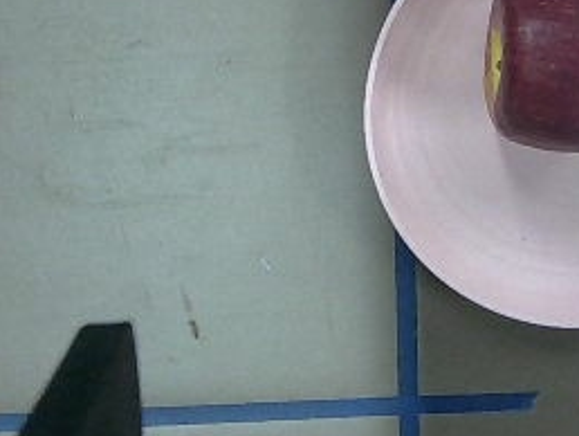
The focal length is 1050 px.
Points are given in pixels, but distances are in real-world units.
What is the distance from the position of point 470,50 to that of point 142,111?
15.1 centimetres

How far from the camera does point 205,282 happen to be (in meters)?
0.507

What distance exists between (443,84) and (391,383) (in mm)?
150

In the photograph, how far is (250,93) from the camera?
0.477 m

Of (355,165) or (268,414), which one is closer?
(355,165)

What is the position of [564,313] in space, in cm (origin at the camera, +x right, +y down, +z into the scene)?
(12.5, 4.4, 47.9)

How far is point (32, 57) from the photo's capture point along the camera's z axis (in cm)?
47.7

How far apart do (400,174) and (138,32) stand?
0.438 feet

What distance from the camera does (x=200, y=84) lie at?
477 mm

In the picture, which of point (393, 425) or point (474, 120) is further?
point (393, 425)

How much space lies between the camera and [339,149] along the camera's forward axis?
1.585ft

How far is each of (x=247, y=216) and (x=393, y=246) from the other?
0.070m

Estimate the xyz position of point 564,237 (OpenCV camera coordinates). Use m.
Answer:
(0.128, 0.009, 0.484)

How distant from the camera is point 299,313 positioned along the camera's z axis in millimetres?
510

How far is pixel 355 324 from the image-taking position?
510 mm

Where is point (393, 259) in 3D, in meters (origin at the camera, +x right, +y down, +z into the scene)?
(0.049, 0.019, 0.499)

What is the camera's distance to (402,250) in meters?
0.497

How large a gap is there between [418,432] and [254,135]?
6.63 inches

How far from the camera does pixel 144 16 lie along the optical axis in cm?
46.8

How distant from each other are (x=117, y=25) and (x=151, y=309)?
13.5cm
